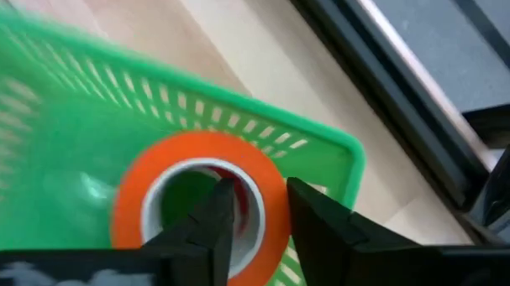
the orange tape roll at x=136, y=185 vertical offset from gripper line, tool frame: up 0.4 inches
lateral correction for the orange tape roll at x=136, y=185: left
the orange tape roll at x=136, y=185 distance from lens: 3.8 inches
